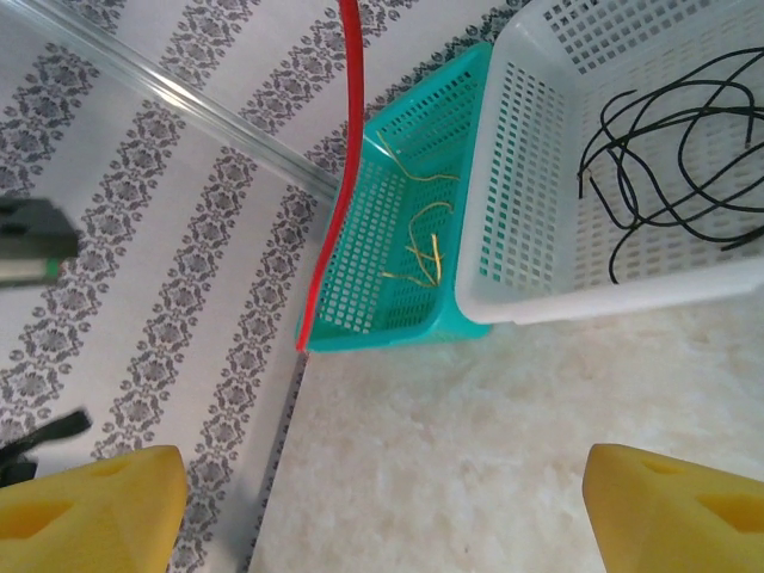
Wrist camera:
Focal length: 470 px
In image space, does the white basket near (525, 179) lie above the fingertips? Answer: Yes.
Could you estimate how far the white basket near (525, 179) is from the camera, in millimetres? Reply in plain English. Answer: The depth is 450 mm.
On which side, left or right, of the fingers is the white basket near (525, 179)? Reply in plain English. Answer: My answer: right.
